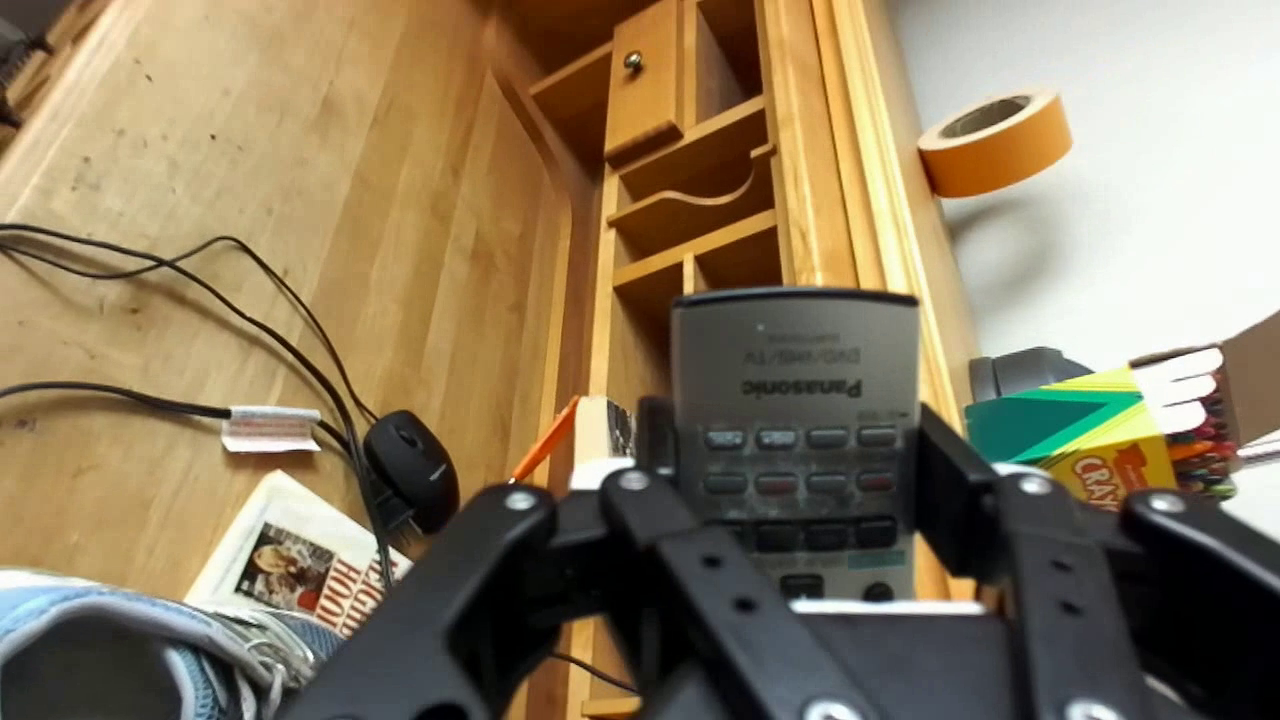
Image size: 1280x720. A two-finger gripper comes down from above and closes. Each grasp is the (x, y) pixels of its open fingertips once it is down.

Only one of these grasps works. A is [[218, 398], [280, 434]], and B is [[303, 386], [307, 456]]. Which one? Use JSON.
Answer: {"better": "B", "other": "slips"}

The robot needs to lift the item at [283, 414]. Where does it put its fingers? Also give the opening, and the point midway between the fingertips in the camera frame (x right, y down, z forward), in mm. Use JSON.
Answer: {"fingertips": [[262, 395], [263, 438]], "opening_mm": 30, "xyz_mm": [-264, 38, 507]}

